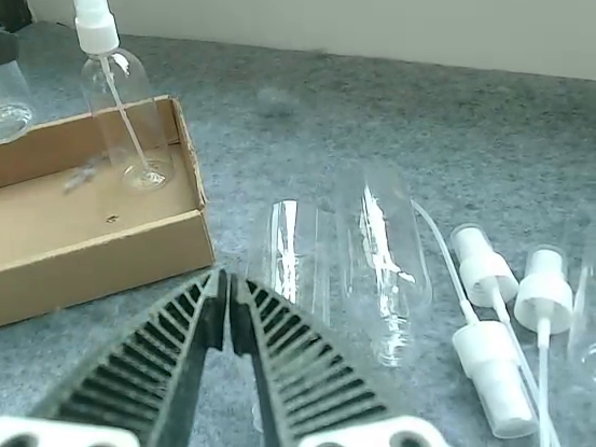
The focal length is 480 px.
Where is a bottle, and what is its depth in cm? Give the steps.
Location: (115, 86)
Edges: (83, 91), (143, 71)
Apparent size = √((143 - 83)² + (91 - 71)²) = 63 px
Physical size ≈ 3.9 cm
Depth = focal length · physical size / apparent size = 480 · 3.9 / 63 = 29.7 cm
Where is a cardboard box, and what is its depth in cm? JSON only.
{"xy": [17, 248], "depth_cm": 31.5}
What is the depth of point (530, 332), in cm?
22.2
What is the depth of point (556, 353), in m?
0.21
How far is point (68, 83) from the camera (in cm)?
51.6
